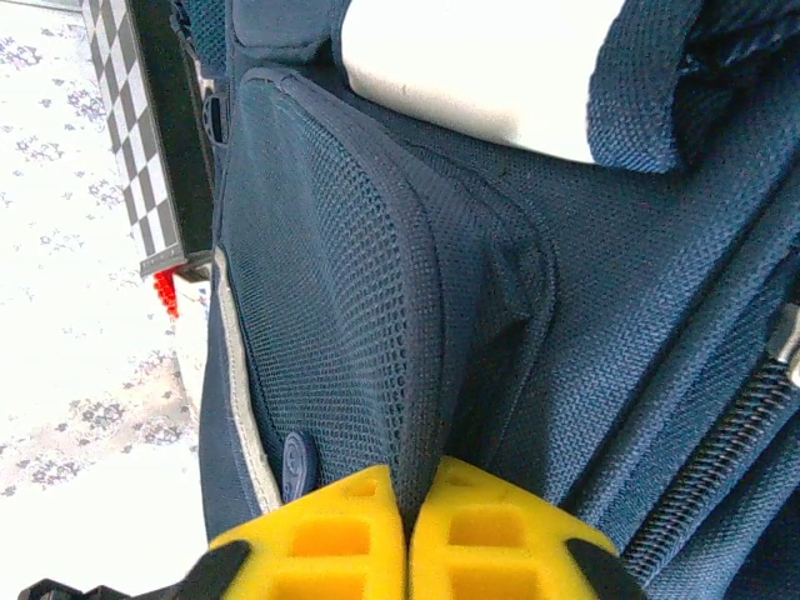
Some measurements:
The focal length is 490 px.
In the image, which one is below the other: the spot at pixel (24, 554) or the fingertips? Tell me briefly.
In the image, the spot at pixel (24, 554) is below the fingertips.

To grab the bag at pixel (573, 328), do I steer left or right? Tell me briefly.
Right!

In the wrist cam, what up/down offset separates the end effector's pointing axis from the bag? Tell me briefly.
About 33 millimetres up.

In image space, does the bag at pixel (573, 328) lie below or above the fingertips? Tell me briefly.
In the camera image, the bag at pixel (573, 328) is above the fingertips.

